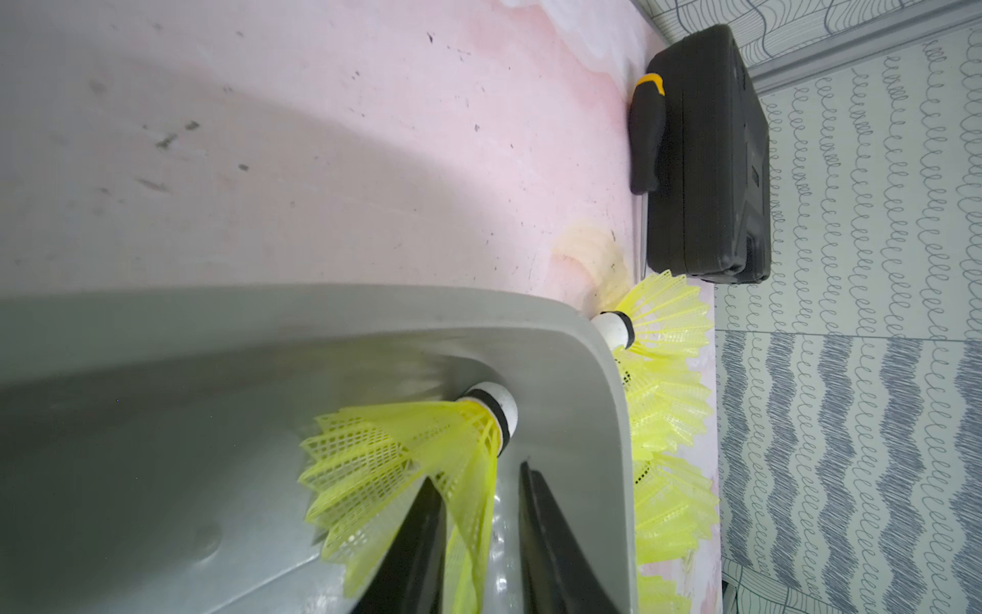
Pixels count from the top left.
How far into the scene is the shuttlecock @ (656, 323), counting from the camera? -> about 23.1cm
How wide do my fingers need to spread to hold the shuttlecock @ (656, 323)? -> about 5.9cm
